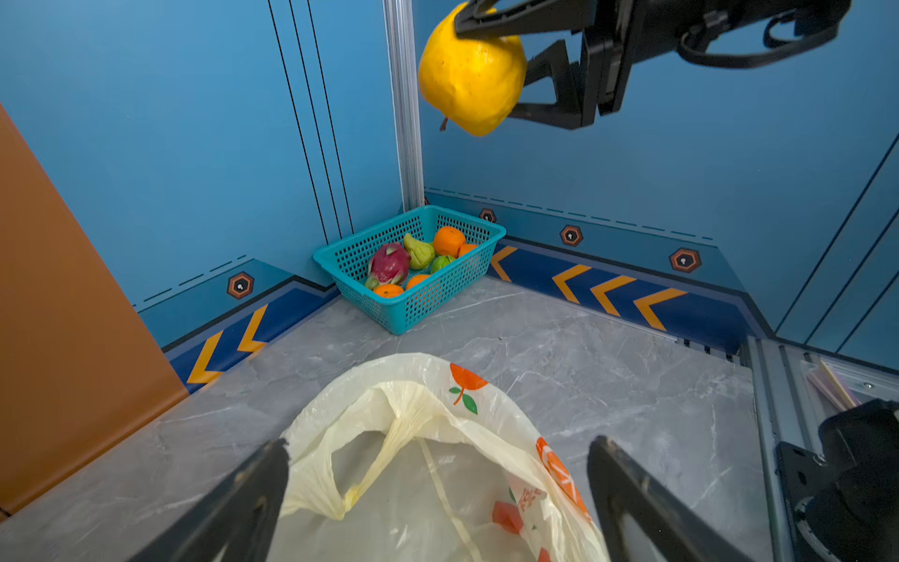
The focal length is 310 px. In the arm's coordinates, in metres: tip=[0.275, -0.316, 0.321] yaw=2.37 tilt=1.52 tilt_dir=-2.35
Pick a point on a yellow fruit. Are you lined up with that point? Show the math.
Yellow fruit: pixel (472, 77)
Spot straight below the gripper: below the picture
Offset right in the picture ≈ 0.029 m
Offset up in the picture ≈ 0.182 m
Picture right, in the arm's axes = (cos(yaw), sin(yaw)) = (cos(2.37), sin(2.37)) = (-0.717, 0.697)
Picture up, in the arm's axes = (-sin(yaw), cos(yaw)) = (-0.697, -0.717)
Move = offset right × picture right + offset up × picture up = 0.029 × (-0.717, 0.697) + 0.182 × (-0.697, -0.717) = (-0.148, -0.110) m
Goal = tip + move = (0.275, -0.316) + (-0.148, -0.110) = (0.127, -0.426) m
Distance to move = √((-0.148)² + (-0.110)²) = 0.184 m
Lined up (within 0.02 m)? 0.184 ≥ 0.02, so no
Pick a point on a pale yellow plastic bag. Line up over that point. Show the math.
Pale yellow plastic bag: pixel (418, 380)
Spot straight below the gripper: below the picture
Offset right in the picture ≈ -0.022 m
Offset up in the picture ≈ 0.167 m
Picture right, in the arm's axes = (cos(yaw), sin(yaw)) = (cos(2.37), sin(2.37)) = (-0.717, 0.697)
Picture up, in the arm's axes = (-sin(yaw), cos(yaw)) = (-0.697, -0.717)
Move = offset right × picture right + offset up × picture up = -0.022 × (-0.717, 0.697) + 0.167 × (-0.697, -0.717) = (-0.101, -0.135) m
Goal = tip + move = (0.275, -0.316) + (-0.101, -0.135) = (0.174, -0.451) m
Distance to move = √((-0.101)² + (-0.135)²) = 0.169 m
Lined up to begin with (within 0.02 m)? 0.169 ≥ 0.02, so no
